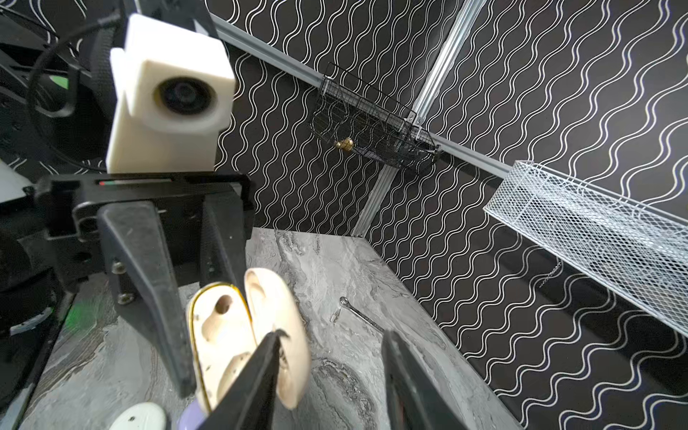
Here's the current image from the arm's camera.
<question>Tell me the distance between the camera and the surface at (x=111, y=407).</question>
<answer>The distance between the lens and the surface at (x=111, y=407) is 261mm.</answer>
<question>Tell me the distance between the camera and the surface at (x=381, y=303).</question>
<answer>The distance between the lens and the surface at (x=381, y=303) is 610mm.</answer>
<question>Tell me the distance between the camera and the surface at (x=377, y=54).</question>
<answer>The distance between the lens and the surface at (x=377, y=54) is 638mm.</answer>
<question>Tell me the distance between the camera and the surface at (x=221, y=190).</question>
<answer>The distance between the lens and the surface at (x=221, y=190) is 144mm.</answer>
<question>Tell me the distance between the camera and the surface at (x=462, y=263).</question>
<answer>The distance between the lens and the surface at (x=462, y=263) is 645mm.</answer>
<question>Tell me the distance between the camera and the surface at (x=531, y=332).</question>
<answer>The distance between the lens and the surface at (x=531, y=332) is 513mm.</answer>
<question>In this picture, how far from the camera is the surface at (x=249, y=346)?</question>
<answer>The z-distance from the camera to the surface at (x=249, y=346) is 96mm.</answer>
